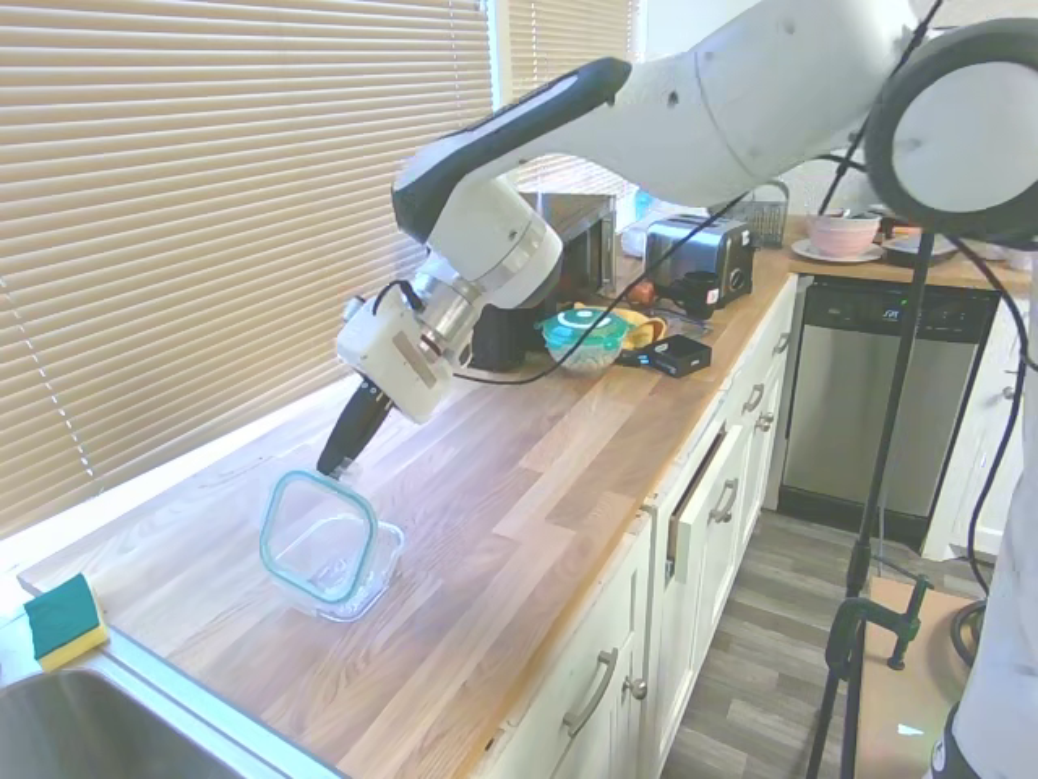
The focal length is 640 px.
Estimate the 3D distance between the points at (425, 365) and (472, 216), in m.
0.196
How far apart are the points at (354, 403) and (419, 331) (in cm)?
9.9
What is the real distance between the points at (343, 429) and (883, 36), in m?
0.541
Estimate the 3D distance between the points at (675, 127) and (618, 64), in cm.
6.9
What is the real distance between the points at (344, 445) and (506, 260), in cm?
24.9
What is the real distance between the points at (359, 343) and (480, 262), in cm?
13.5
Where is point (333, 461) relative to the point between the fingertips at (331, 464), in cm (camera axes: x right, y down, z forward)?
0.4, -0.4, -0.9
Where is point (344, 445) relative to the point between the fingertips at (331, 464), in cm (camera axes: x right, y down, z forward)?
1.6, -2.1, -0.9
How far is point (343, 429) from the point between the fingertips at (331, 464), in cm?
4.0
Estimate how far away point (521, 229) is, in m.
0.594
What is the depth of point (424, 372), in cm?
71.1
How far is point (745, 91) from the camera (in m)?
0.407
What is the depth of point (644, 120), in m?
0.447
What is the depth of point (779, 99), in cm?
40.0
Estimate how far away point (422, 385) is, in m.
0.716
